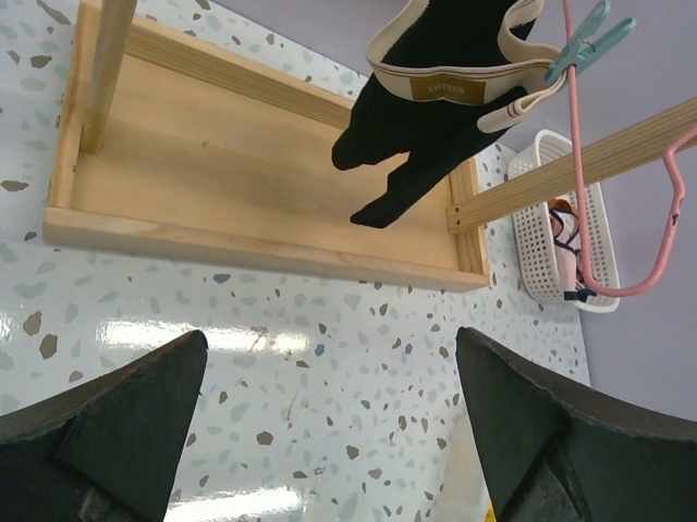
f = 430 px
the surface at (204, 312) camera depth: 45 cm
the surface at (308, 91) depth from viewpoint: 55 cm
far object the surface at (496, 305) vs the surface at (232, 481): The surface at (496, 305)
the surface at (96, 96) camera distance: 33 cm
camera-to-surface at (450, 146) distance: 35 cm
distance camera to the surface at (451, 461): 60 cm
point-to-point distance the surface at (450, 146)–the surface at (232, 481): 38 cm
